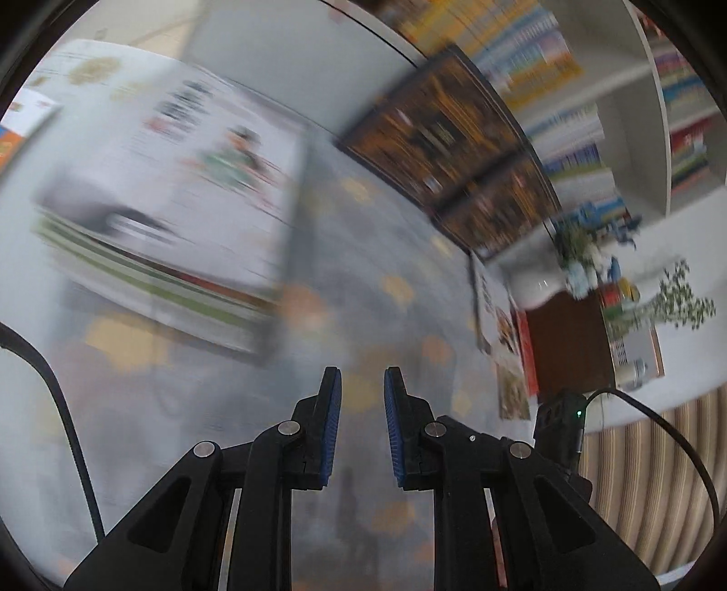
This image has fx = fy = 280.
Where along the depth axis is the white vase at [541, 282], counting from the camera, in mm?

Its depth is about 590 millimeters.

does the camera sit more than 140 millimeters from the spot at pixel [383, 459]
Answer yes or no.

Yes.

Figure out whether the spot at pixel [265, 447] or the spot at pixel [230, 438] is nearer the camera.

The spot at pixel [265, 447] is closest.

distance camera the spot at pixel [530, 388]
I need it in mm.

Approximately 582 millimeters.

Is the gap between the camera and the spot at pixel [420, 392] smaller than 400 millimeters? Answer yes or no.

Yes.

